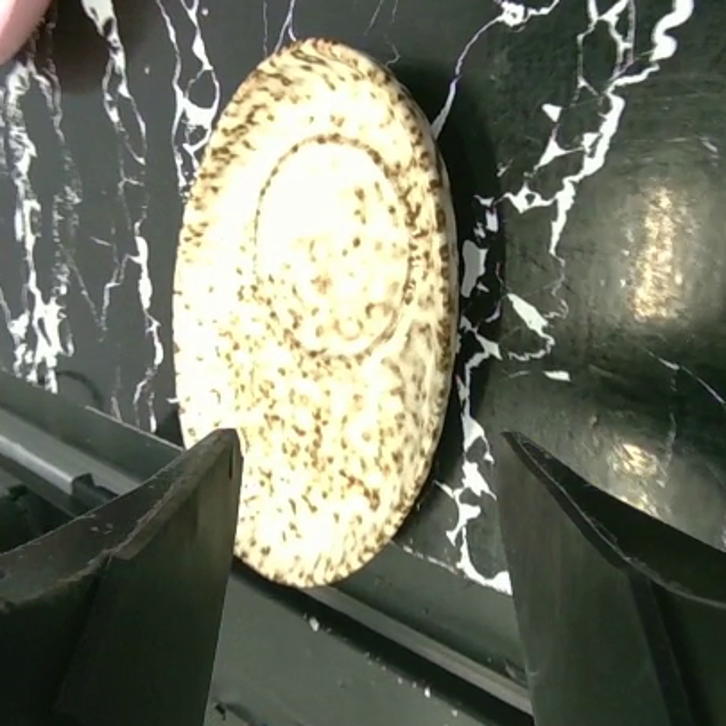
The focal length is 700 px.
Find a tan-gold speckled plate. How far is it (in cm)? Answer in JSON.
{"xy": [316, 307], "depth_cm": 21.5}
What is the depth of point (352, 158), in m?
0.196
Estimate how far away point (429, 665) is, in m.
0.223
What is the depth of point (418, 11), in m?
0.180
